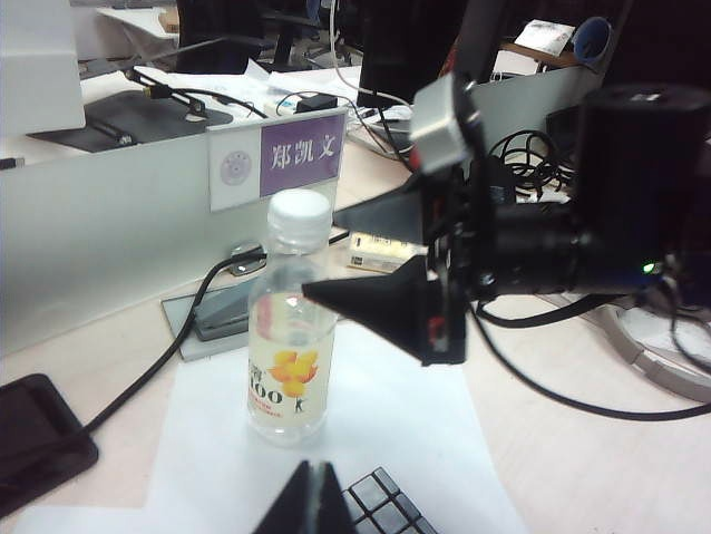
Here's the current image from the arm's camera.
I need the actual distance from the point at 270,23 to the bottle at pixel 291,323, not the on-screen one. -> Around 201.4 cm.
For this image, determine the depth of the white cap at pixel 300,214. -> Around 30.8 cm.
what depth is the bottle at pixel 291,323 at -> Around 34.0 cm.
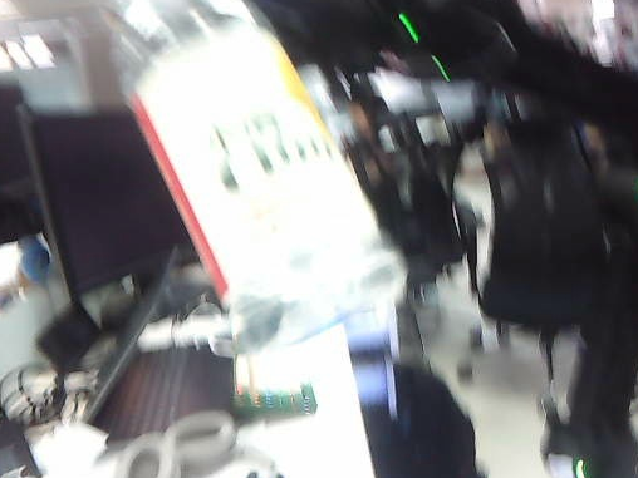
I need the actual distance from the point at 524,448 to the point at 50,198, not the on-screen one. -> Around 192.7 cm.
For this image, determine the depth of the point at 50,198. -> Around 108.0 cm.
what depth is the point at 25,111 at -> Around 105.7 cm.
